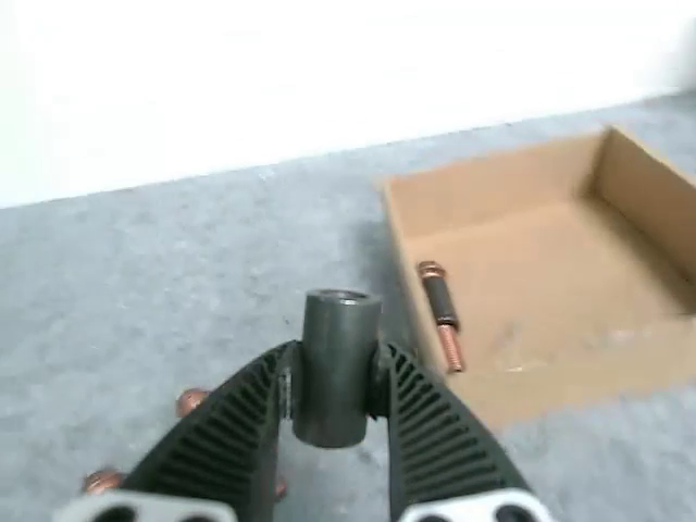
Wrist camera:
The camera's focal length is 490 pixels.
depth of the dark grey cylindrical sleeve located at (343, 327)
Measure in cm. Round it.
11
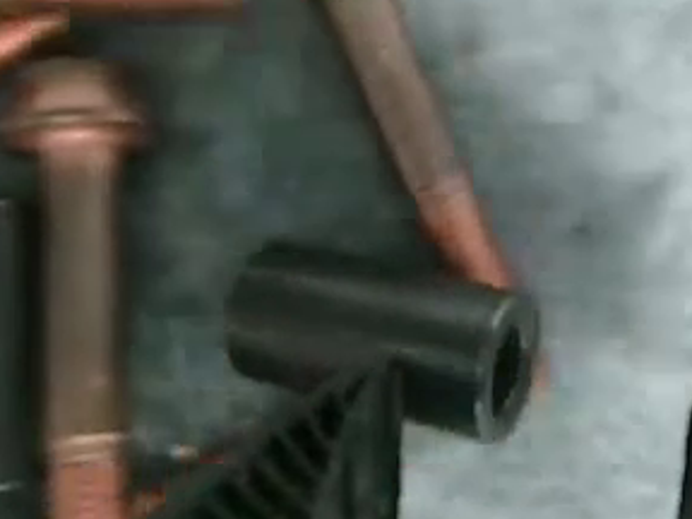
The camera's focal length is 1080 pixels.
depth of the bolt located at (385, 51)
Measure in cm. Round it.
14
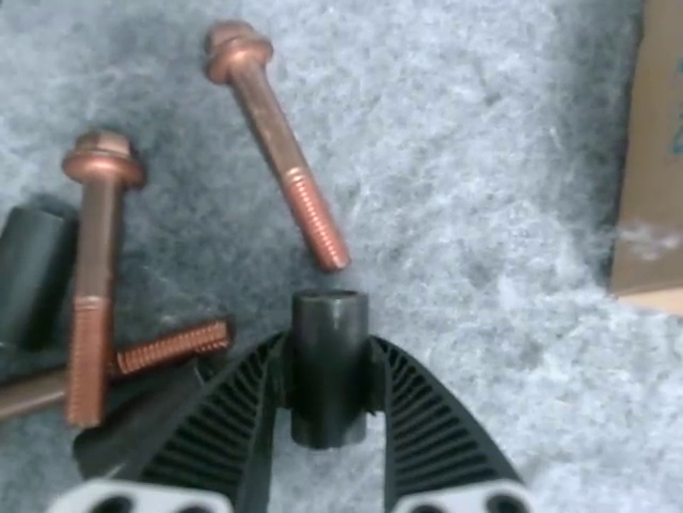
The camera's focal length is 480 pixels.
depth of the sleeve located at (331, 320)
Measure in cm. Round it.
11
